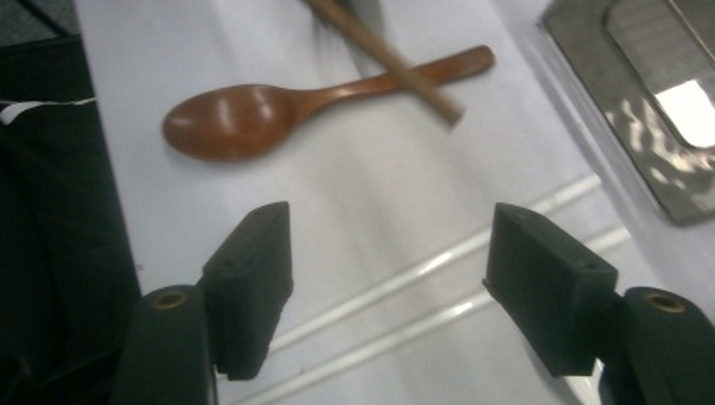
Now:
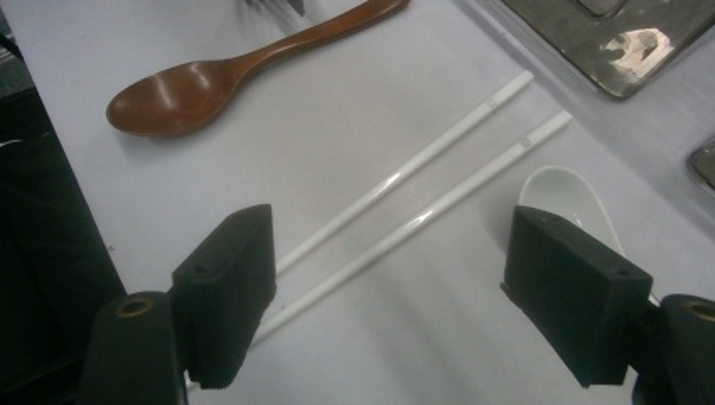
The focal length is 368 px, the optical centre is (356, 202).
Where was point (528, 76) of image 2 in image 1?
[595, 181]
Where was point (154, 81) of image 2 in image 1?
[216, 98]
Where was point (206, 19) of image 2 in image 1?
[278, 34]
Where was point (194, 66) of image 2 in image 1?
[259, 89]
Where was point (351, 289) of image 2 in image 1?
[375, 367]
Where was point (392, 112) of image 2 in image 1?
[450, 185]
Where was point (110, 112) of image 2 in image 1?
[165, 125]
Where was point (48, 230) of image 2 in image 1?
[67, 212]
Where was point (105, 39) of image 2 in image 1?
[168, 31]
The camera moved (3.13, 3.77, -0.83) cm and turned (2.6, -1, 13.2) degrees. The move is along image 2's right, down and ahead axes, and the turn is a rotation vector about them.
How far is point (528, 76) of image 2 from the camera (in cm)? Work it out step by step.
In image 1: (595, 181)
Lens distortion: small
With the camera's turn undone = (595, 181) rotated by (-2.6, 1, -13.2) degrees = (594, 142)
Parallax in x = 594 - 528 = 66 px
Pixels from centre = 594 - 356 = 238 px
Depth = (focal length * move right - pixels from centre * move ahead) / parallax = (368 * 3.13 - 238 * (-0.83)) / 66 = (1151.84 - (-197.54)) / 66 = 1349.38 / 66 = 20.4 cm
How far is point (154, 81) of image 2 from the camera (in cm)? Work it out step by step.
In image 1: (216, 98)
Lens distortion: small
With the camera's turn undone = (216, 98) rotated by (-2.6, 1, -13.2) degrees = (207, 150)
Parallax in y = 150 - 81 = 69 px
Pixels from centre = 150 - 202 = -52 px
Depth = (focal length * move down - pixels from centre * move ahead) / parallax = (368 * 3.77 - (-52) * (-0.83)) / 69 = (1387.36 - 43.16) / 69 = 1344.2 / 69 = 19.5 cm
